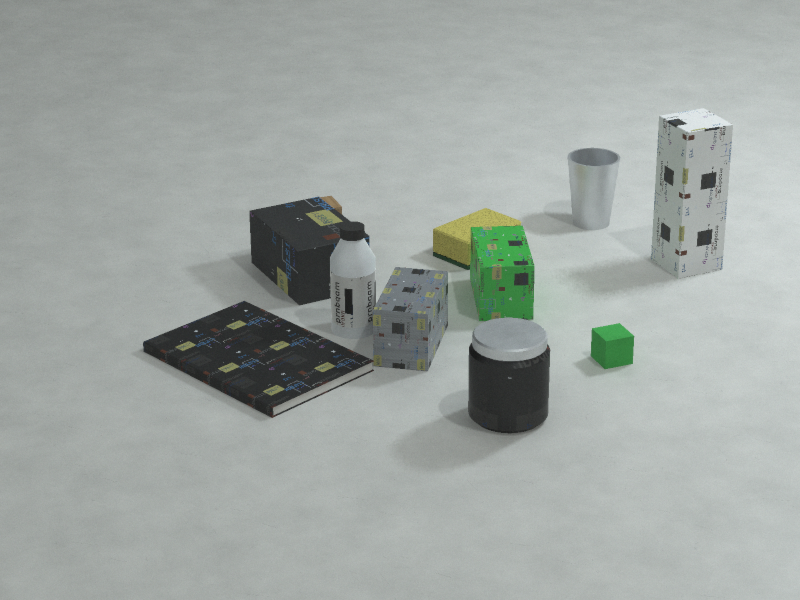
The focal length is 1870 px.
1. How far from the camera would you say the bottle at (352, 283) is? Reply in plain English.
Close to 2.24 m.
2. How far does the camera sit from the point at (422, 314)? Reply in plain English.
Looks like 2.16 m.
3. Can you tell how far the box at (297, 246) is from the camera? Reply in plain English.
It's roughly 2.33 m from the lens.
4. Range to the cube at (612, 346)? Reply in plain English.
The depth is 2.18 m.
5. How far away does the point at (492, 281) sit from the point where this was shot? Reply in plain English.
Depth: 2.29 m.
6. What distance separates the point at (299, 278) from the camera? Reply in plain English.
The point at (299, 278) sits about 2.34 m away.
7. Relative to the point at (473, 513), how far back does the point at (698, 235) sit? Reply in plain English.
0.49 m more distance.
8. What's the range from the camera to the point at (559, 2)? Reply in plain English.
It's 3.54 m away.
